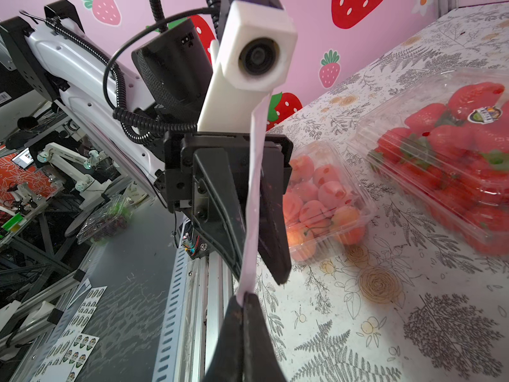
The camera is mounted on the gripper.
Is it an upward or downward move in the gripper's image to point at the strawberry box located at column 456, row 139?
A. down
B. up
B
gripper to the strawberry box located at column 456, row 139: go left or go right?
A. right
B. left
A
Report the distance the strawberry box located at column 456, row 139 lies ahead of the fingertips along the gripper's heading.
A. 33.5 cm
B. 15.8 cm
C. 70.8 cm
B
